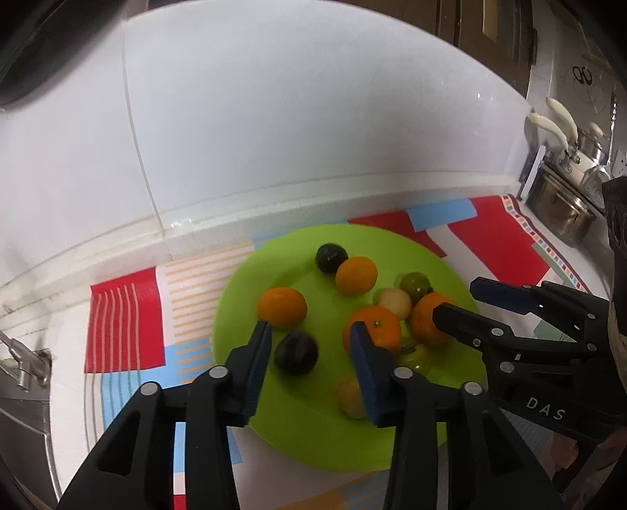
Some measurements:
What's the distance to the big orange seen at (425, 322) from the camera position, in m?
Approximately 0.159 metres.
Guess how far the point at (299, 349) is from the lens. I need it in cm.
Around 14.4 centimetres.
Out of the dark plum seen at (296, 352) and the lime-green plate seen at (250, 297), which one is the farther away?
The lime-green plate is the more distant one.
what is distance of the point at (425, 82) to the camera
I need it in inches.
About 7.2 inches.
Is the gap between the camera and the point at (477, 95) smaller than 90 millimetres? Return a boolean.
False
